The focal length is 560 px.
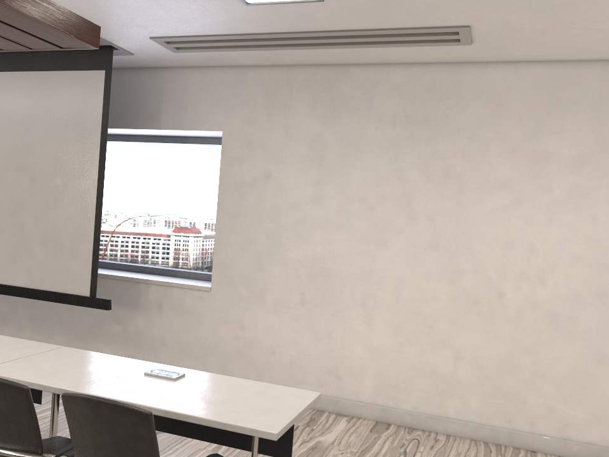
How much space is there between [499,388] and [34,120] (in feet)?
14.8

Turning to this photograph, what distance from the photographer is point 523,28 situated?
3598 millimetres

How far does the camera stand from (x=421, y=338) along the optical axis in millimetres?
4489

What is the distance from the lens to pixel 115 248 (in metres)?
5.94

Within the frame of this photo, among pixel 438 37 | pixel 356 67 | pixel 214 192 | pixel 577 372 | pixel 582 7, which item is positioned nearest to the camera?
pixel 582 7

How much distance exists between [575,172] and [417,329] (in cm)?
168

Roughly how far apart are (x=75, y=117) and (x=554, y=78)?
154 inches

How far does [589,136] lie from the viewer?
4116 millimetres

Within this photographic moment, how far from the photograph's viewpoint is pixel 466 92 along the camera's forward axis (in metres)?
4.40

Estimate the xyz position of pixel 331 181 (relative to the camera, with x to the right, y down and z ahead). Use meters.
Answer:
(0.23, -0.40, 4.74)

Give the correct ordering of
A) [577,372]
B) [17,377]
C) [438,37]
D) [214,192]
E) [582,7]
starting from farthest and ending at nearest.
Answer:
[214,192]
[577,372]
[438,37]
[582,7]
[17,377]

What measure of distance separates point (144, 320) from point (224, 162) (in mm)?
1693

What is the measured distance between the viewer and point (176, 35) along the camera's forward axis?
14.1 ft

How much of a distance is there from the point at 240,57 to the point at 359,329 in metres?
2.51

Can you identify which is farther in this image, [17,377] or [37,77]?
[37,77]

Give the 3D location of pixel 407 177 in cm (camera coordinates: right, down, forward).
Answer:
(83, -41, 454)

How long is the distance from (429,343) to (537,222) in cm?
125

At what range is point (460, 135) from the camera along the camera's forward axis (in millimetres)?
4411

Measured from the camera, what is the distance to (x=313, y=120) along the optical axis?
4801 mm

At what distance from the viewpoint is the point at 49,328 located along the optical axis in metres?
5.68

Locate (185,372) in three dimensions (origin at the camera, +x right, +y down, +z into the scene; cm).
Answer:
(-60, 73, 282)

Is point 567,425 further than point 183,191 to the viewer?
No
